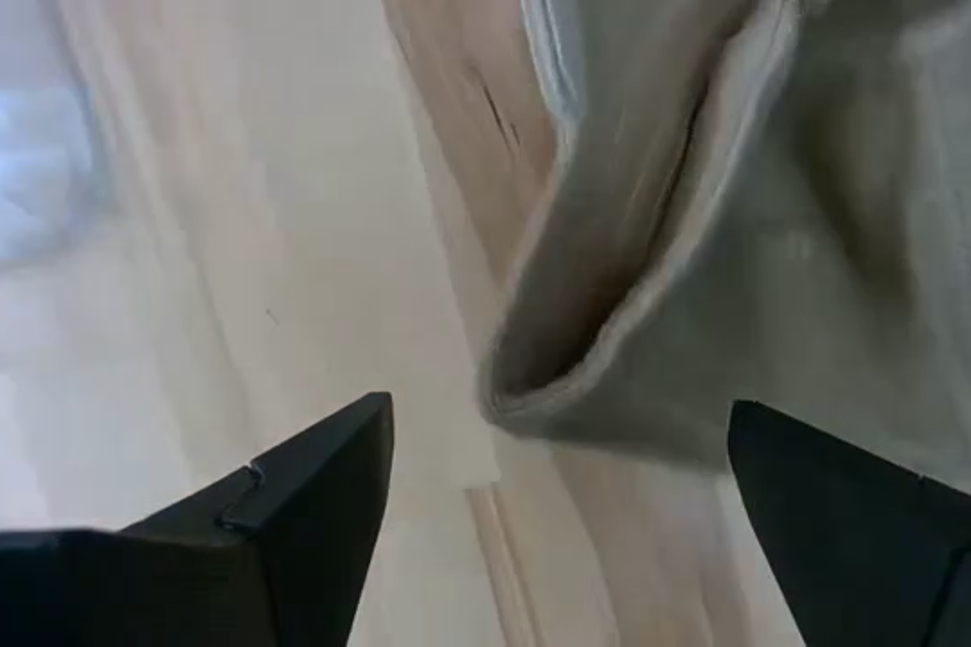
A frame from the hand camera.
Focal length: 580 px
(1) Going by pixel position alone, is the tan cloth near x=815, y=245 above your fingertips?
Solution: yes
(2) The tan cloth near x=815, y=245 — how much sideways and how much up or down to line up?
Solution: right 6.1 centimeters; up 2.5 centimeters
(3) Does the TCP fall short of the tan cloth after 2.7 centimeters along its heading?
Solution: yes
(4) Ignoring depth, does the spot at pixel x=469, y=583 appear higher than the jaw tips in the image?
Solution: no
